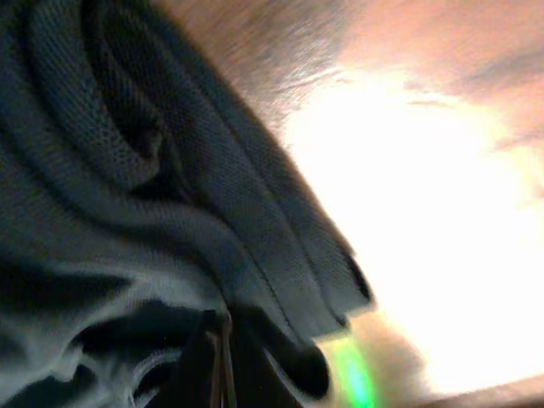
Question: how far left-right is the black fabric at column 90, row 209 relative to the hand
I need it in m. Reply in plain English.
Answer: To line the gripper up with the black fabric at column 90, row 209, it needs to move 0.030 metres to the left.

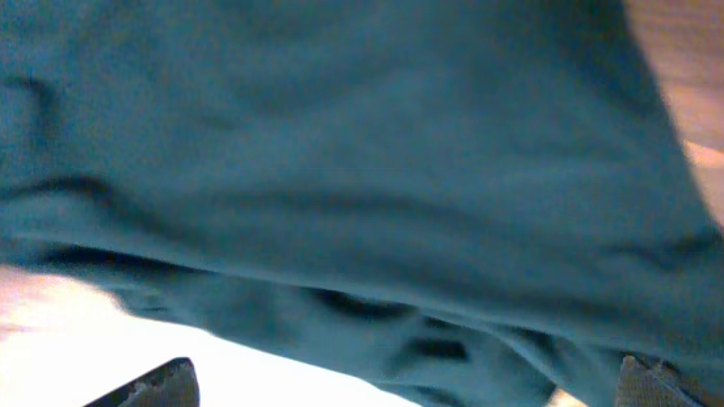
Question: how far left-right is the T-shirt at column 365, row 184 relative to the hand
I need it in m. Reply in plain English.
Answer: To line the gripper up with the T-shirt at column 365, row 184, it needs to move 0.026 metres to the left.

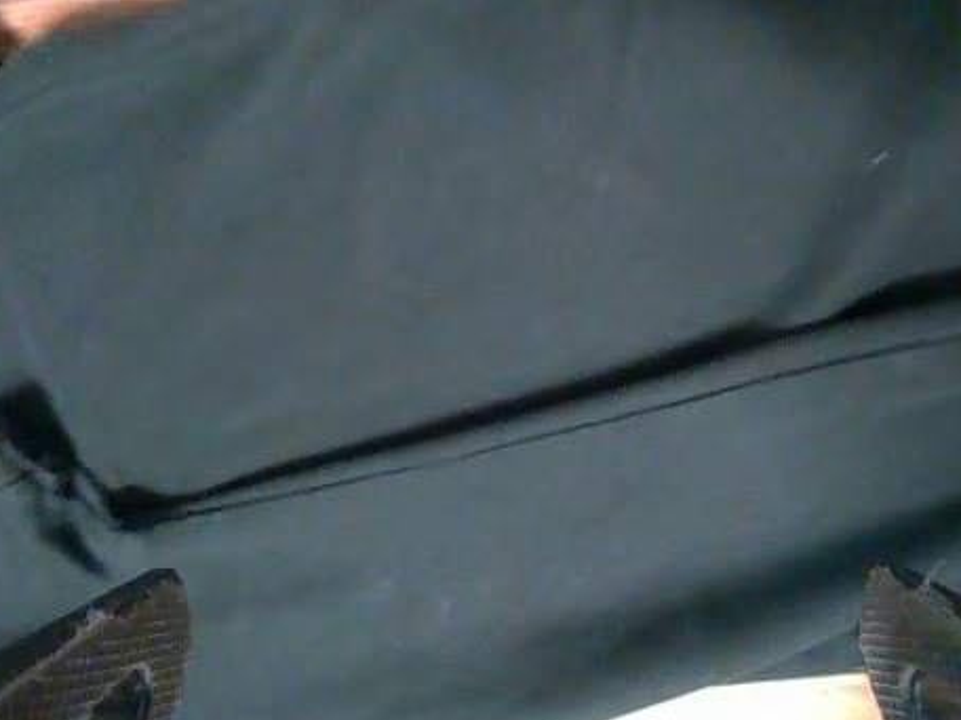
Question: how far left-right is the black fabric at column 293, row 224 relative to the hand
I need it in m. Reply in plain English.
Answer: To line the gripper up with the black fabric at column 293, row 224, it needs to move 0.074 metres to the left.

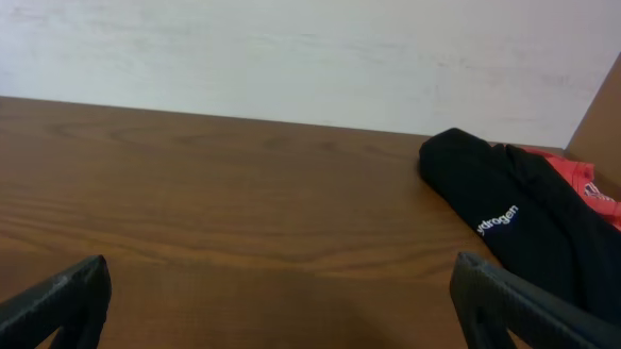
Question: how far left-right is the dark cloth at column 553, row 243 relative to the hand
I need it in m. Reply in plain English.
Answer: To line the gripper up with the dark cloth at column 553, row 243, it needs to move 0.293 metres to the right.

